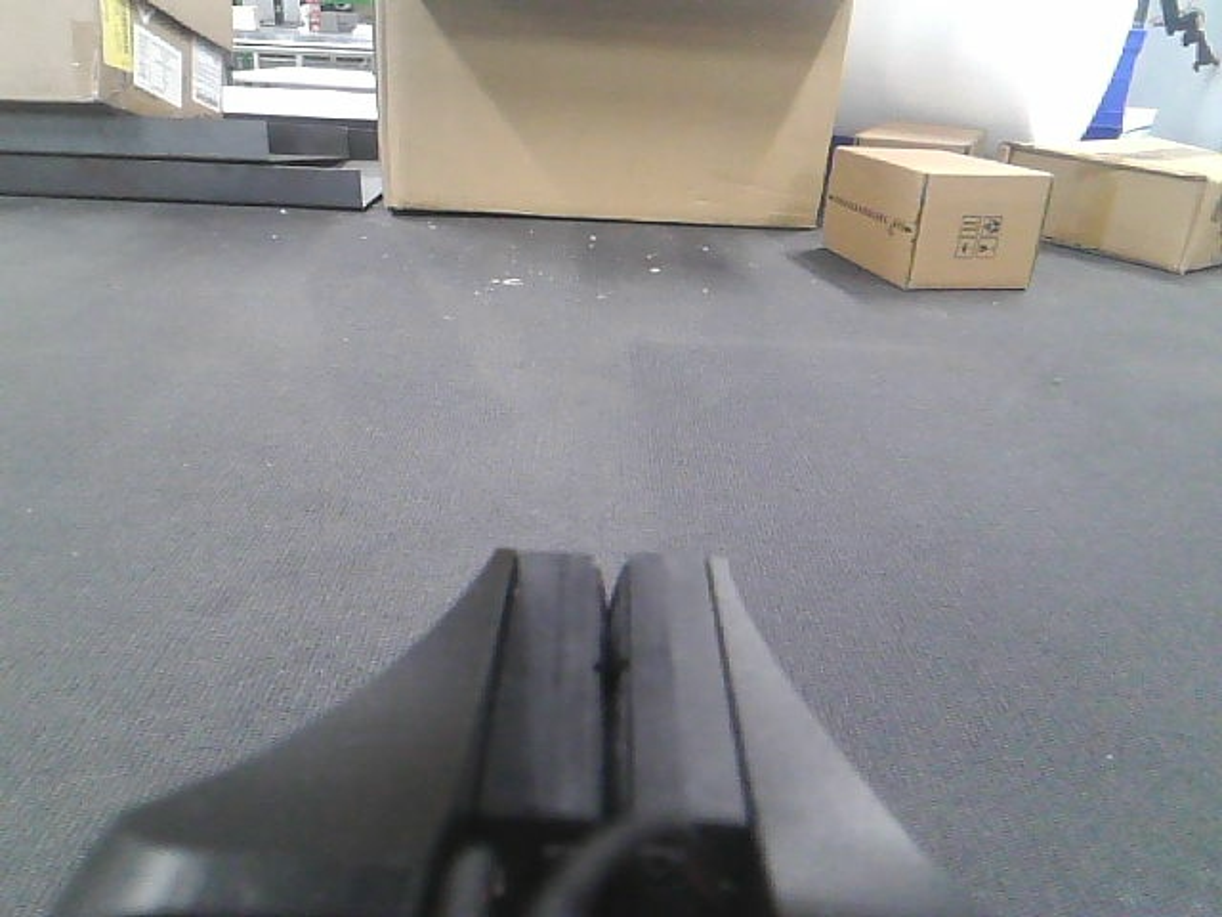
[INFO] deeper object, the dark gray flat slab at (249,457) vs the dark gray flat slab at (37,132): dark gray flat slab at (37,132)
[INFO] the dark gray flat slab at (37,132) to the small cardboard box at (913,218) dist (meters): 0.791
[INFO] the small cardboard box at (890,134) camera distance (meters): 0.994
